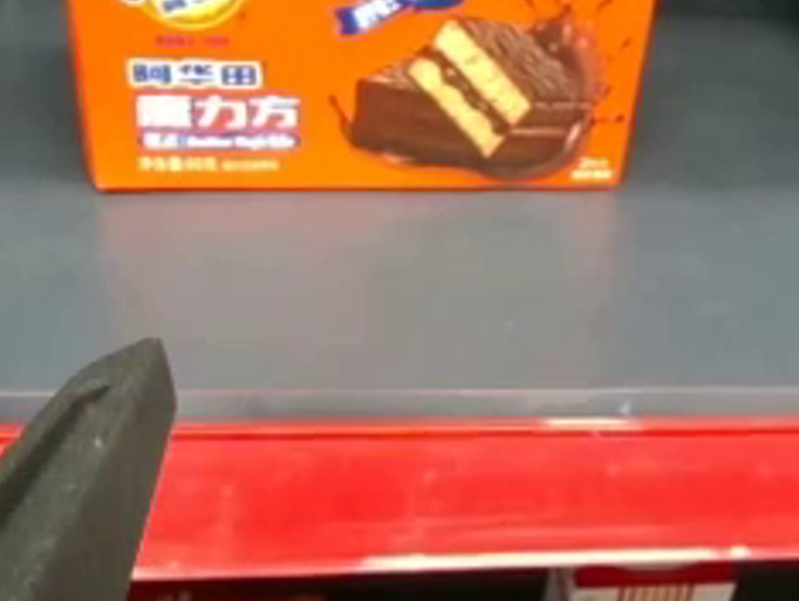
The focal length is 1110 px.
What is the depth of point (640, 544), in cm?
32.1
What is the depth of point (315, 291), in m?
0.319
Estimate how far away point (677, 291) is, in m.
0.343
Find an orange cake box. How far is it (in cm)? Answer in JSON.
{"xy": [363, 1], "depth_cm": 32.3}
